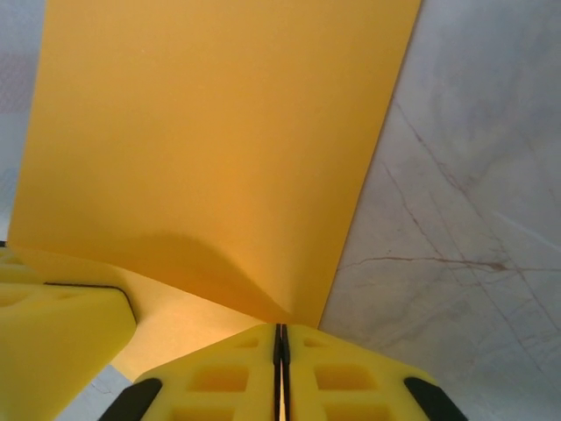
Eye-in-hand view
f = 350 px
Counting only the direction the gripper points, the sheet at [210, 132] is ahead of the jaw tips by 2cm.
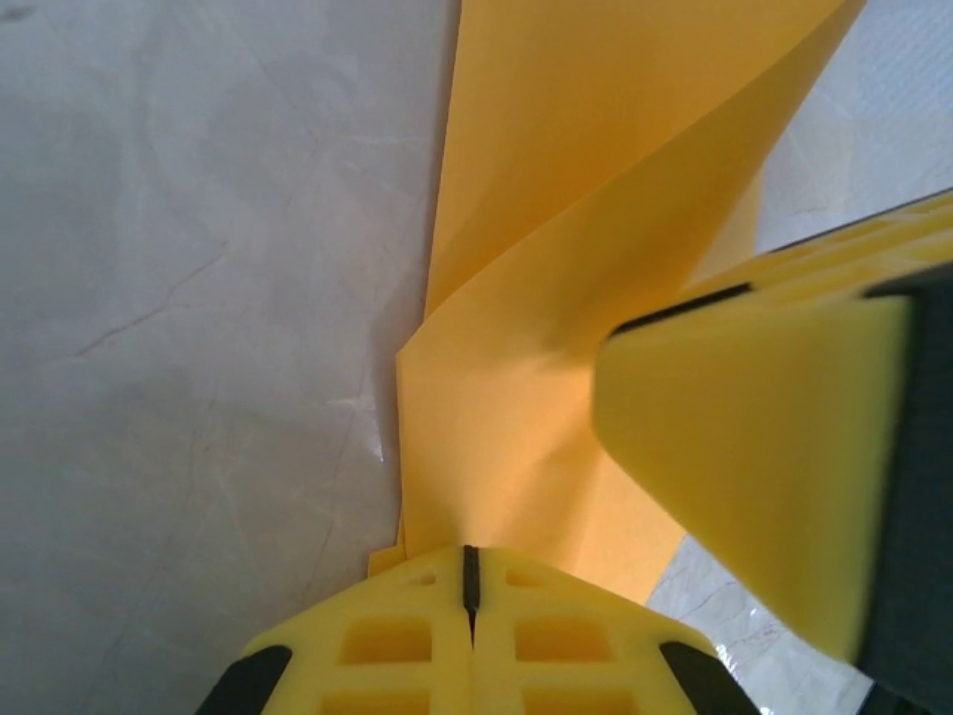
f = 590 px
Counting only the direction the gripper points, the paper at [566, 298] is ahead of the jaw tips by 2cm.
